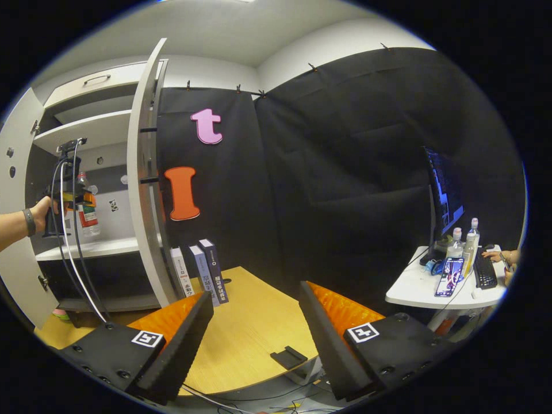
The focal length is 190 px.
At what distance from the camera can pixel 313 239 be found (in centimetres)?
104.3

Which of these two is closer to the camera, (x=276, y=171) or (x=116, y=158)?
(x=116, y=158)

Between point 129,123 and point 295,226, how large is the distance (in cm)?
102.4

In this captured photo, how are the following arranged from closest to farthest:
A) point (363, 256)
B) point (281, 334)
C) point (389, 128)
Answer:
point (281, 334) → point (389, 128) → point (363, 256)

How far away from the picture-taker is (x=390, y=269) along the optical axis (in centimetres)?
76.1

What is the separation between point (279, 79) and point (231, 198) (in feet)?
5.943

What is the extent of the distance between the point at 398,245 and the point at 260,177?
0.921m

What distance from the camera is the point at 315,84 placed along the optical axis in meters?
0.903

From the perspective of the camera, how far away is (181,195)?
2.834 ft

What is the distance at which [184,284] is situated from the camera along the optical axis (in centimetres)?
58.0

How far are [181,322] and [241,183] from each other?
3.437 feet

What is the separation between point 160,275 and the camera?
236mm

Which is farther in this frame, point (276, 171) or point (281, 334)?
point (276, 171)

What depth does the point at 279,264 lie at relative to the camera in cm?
122.5

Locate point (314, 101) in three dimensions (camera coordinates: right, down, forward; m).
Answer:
(0.257, -0.723, 0.935)

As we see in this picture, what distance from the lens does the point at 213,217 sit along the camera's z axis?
0.984m

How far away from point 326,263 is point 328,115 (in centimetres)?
95.6

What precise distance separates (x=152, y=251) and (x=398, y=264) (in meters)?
0.990

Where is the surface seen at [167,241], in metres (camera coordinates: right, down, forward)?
(-0.289, 0.105, 0.424)

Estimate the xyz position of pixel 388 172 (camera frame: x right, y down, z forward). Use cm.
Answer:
(54.3, -18.7, 74.8)

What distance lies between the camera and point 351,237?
35.26 inches

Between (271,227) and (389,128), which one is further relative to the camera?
(271,227)

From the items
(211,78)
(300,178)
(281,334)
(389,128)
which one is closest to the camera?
(281,334)
